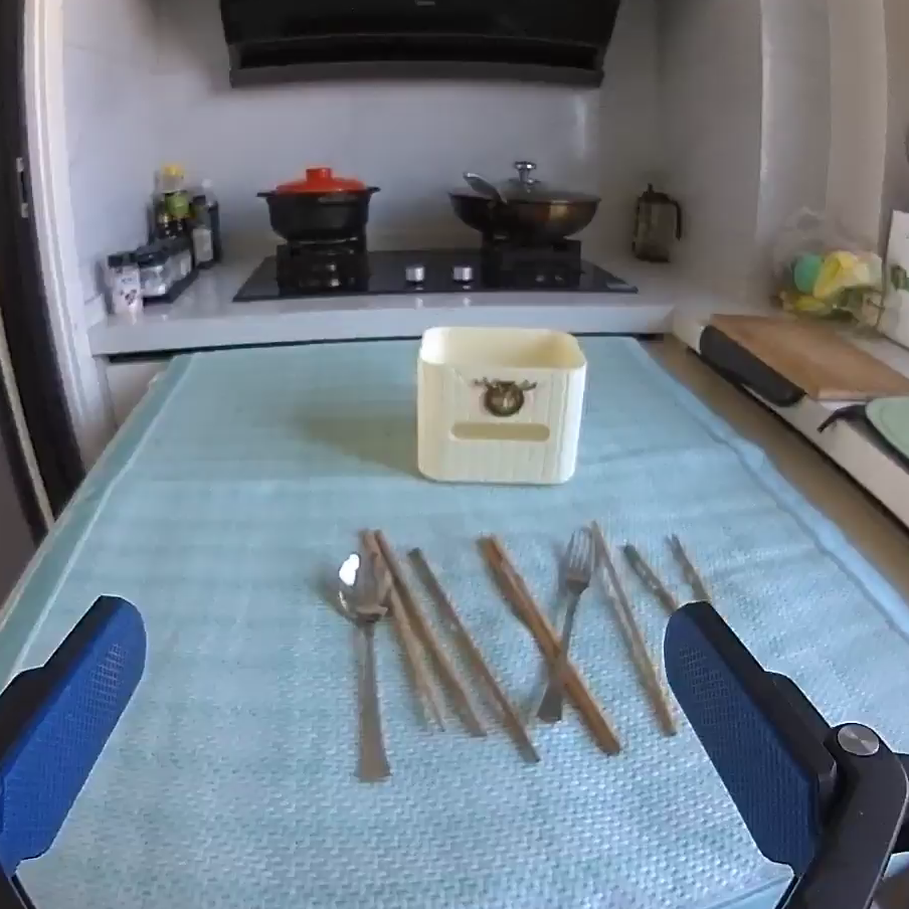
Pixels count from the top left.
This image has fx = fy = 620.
Filling the blank in 'the spoon at <364, 590> is to the ___ of the fork at <582, 554>', which word makes it false, left or right?

right

If the picture were gradually cropped from its left side, which of the spoon at <364, 590> or the fork at <582, 554> would survive longer?

the fork

